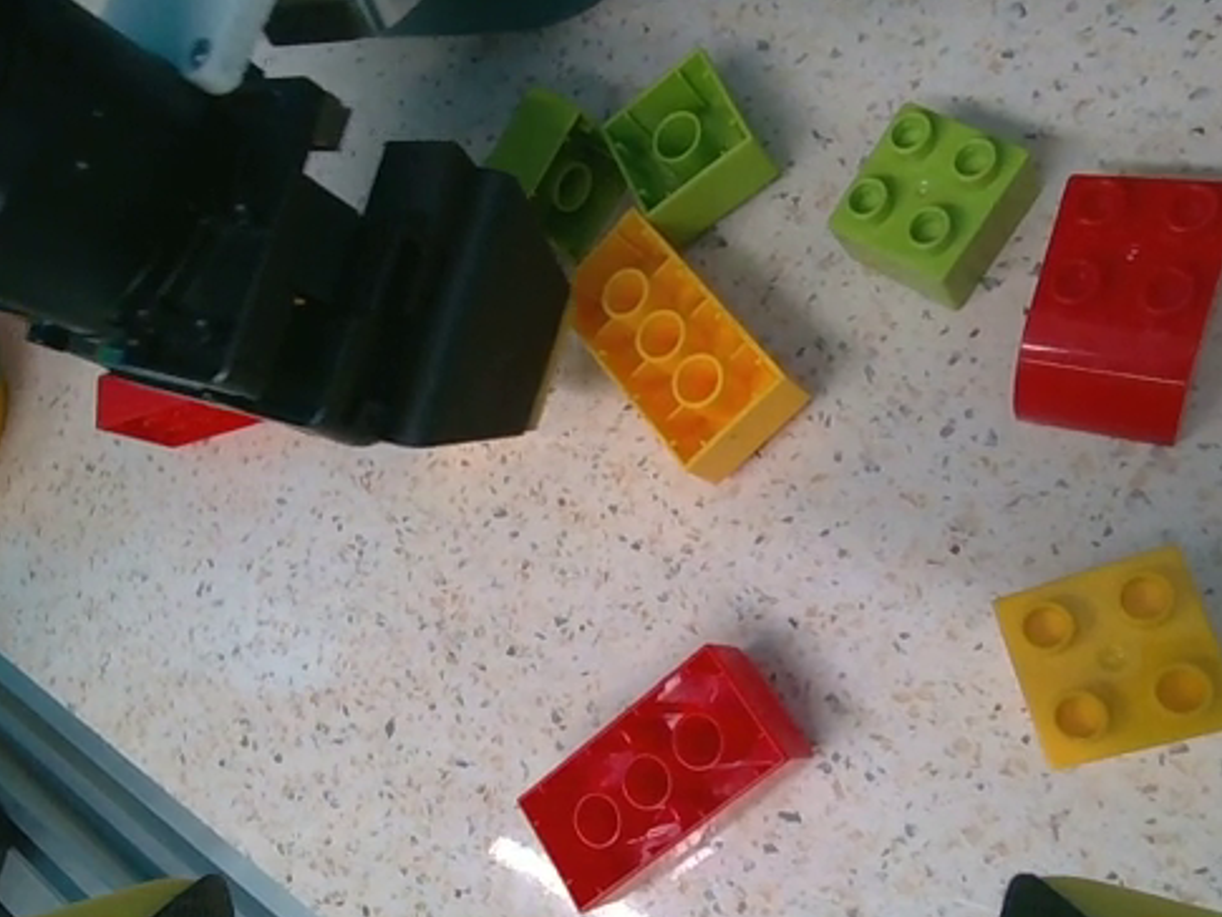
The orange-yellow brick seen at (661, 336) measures 30 mm across.
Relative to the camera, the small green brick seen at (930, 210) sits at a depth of 208 mm.
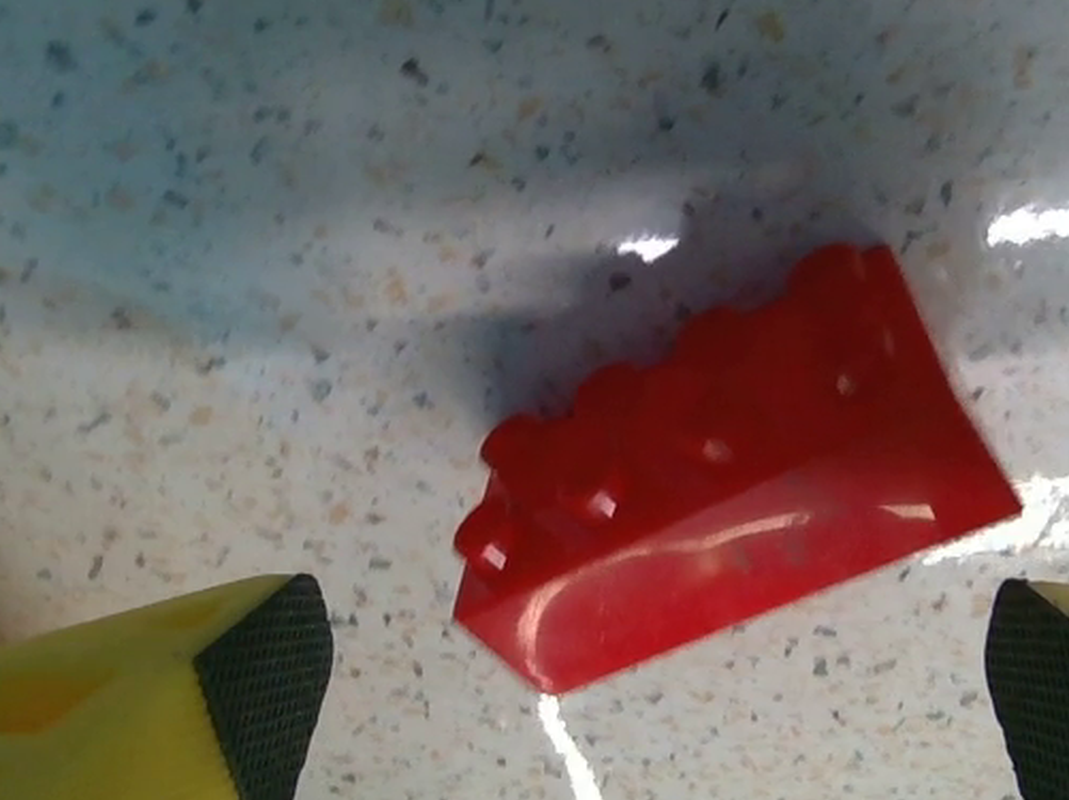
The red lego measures 32 mm across.
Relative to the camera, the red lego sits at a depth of 84 mm.
